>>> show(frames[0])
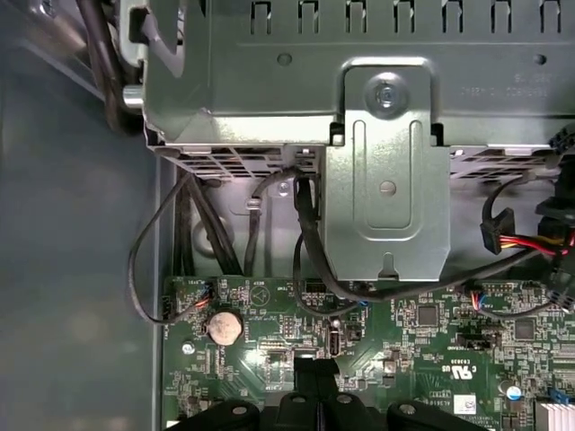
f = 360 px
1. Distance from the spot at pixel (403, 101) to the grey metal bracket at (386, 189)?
Around 35 mm, point to point.
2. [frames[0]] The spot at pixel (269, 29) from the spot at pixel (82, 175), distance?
I get 96 mm.
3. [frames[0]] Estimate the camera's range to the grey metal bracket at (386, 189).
About 137 mm from the camera.
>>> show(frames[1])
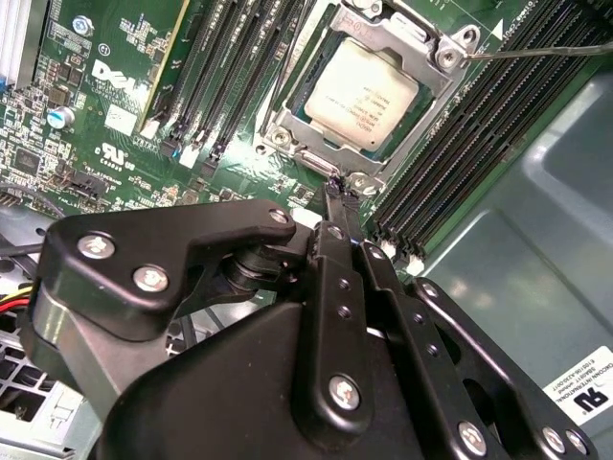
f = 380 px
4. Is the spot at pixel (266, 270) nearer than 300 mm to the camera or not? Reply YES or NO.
YES
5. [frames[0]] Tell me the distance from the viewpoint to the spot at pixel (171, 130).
The spot at pixel (171, 130) sits about 97 mm away.
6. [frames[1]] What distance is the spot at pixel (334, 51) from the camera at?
166 mm, roughly.
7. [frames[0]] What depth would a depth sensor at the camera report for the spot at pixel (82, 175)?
Somewhere near 142 mm.
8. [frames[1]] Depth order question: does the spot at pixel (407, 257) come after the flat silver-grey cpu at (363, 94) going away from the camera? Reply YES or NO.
YES
